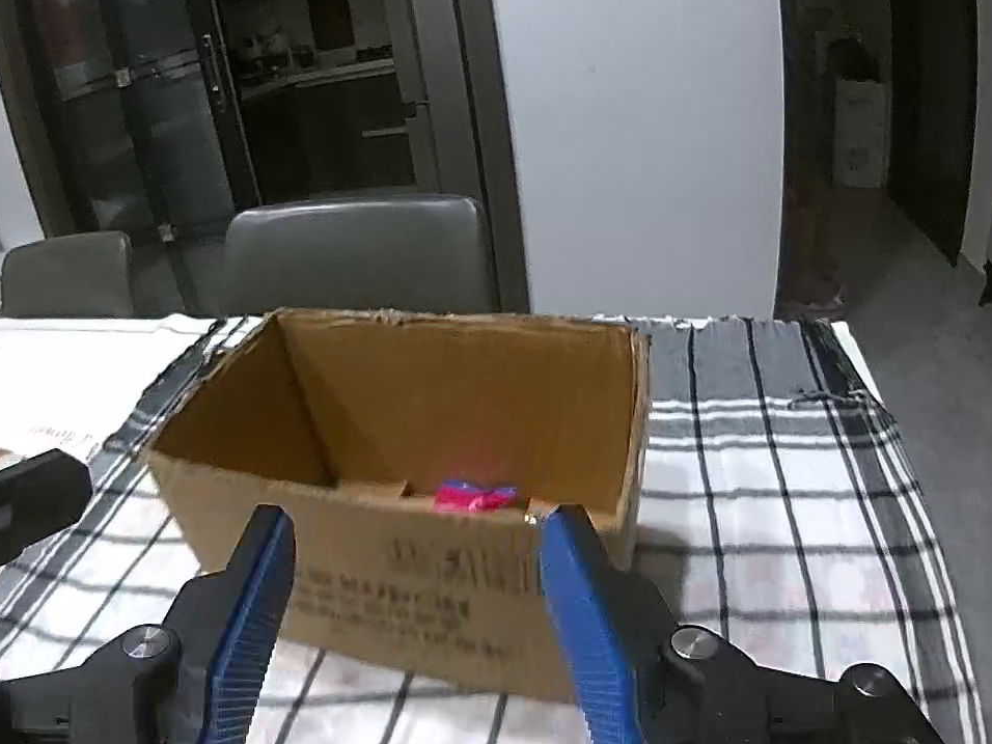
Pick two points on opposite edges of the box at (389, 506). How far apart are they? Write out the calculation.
Real size ≈ 20.1 cm
Edges: (373, 662), (409, 315)
Size in the image = √((409 − 373)² + (662 − 315)²) = 349 px
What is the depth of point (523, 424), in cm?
38.4
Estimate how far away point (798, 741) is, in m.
0.064
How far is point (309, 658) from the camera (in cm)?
35.0
